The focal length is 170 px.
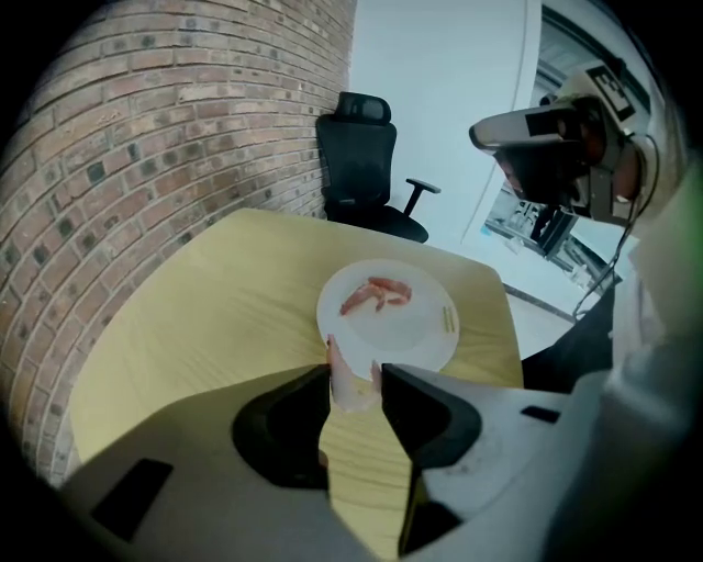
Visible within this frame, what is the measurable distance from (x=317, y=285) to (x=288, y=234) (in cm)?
14.1

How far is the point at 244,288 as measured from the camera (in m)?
0.194

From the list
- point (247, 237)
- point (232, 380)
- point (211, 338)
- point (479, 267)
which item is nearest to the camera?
point (232, 380)

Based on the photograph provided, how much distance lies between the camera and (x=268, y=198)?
0.640 metres

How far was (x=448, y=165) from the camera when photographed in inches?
35.01

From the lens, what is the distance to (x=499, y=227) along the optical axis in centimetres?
118.7

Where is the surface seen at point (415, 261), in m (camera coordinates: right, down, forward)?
(0.094, -0.030, 0.244)

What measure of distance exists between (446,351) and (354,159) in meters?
1.062

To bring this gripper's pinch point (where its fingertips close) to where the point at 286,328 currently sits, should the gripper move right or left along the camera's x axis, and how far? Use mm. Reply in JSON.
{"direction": "left", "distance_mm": 80}

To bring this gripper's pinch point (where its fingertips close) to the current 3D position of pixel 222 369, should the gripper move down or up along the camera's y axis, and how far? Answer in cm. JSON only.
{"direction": "down", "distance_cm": 3.3}

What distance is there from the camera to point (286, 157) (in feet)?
2.056

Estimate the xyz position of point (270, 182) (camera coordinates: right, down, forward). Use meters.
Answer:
(-0.369, -0.435, 0.614)

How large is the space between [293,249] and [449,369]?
0.856ft

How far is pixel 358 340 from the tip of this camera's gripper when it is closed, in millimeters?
42

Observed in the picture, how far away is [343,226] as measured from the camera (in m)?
0.304

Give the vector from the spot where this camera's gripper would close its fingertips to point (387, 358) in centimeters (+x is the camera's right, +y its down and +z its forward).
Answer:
(2.1, 1.7, 3.0)

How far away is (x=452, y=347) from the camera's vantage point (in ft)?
0.467

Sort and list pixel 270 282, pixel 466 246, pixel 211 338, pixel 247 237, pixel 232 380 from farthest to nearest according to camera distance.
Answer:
pixel 466 246
pixel 247 237
pixel 270 282
pixel 211 338
pixel 232 380

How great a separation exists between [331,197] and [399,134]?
784mm

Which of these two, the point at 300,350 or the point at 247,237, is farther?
the point at 247,237

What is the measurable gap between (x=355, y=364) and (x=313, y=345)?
1.82 inches

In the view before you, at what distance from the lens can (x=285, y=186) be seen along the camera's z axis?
0.702 meters

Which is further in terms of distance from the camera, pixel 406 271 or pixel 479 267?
pixel 479 267

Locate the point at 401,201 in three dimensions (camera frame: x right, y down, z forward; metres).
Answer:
(0.363, -0.626, 1.186)

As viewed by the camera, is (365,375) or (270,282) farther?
(270,282)

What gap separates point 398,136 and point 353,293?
1257mm

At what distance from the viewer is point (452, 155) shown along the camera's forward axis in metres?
0.836
